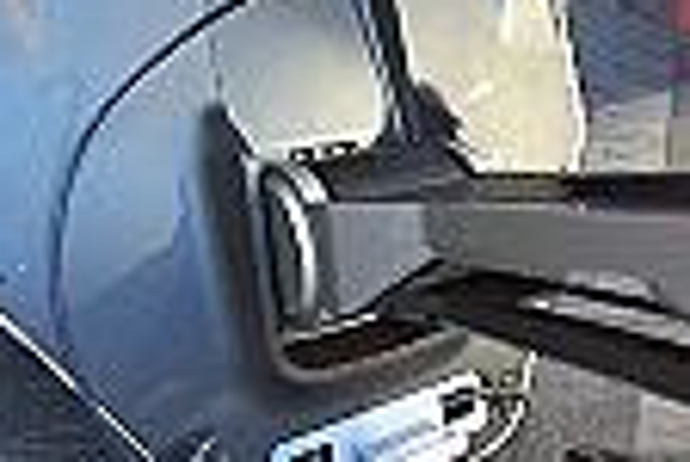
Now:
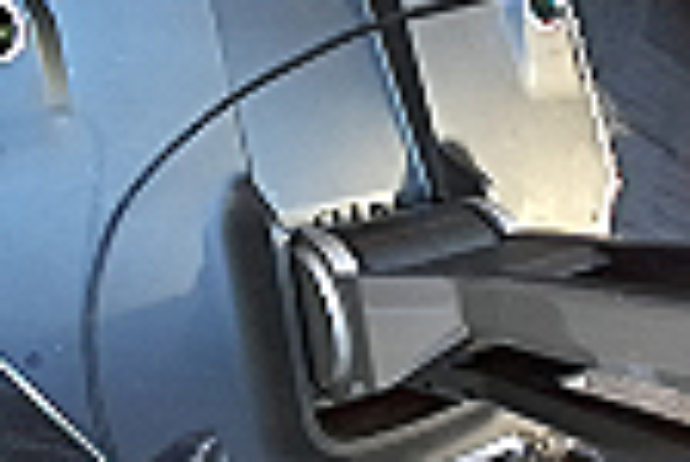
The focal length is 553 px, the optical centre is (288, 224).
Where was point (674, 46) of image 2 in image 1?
out of view
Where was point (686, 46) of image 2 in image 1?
out of view
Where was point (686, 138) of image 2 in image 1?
out of view
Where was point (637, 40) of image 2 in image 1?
out of view
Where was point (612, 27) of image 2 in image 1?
out of view
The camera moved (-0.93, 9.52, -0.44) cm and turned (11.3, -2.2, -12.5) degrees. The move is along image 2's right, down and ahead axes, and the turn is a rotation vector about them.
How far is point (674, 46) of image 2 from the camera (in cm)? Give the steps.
Same point in image 1: out of view, so can't triangulate
Depth by eye: about 117.4 cm
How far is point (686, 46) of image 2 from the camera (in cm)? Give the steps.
Same point in image 1: out of view, so can't triangulate
Depth by eye: about 119.3 cm
